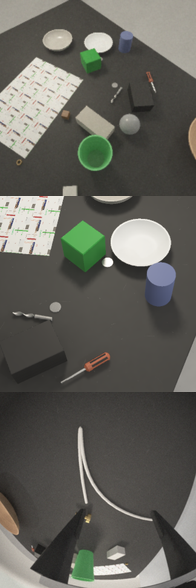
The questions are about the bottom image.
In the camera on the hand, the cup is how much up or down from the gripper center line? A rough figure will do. Move 0.24 metres down.
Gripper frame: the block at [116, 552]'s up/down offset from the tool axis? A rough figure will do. Target offset 0.21 metres down.
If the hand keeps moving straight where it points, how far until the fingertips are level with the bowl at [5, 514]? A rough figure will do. About 0.06 metres along the axis.
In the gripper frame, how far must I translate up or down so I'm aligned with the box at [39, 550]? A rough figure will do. Should be 0.28 metres down.
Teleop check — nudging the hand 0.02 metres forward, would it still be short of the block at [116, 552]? yes
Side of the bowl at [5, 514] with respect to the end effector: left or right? I'm going with left.
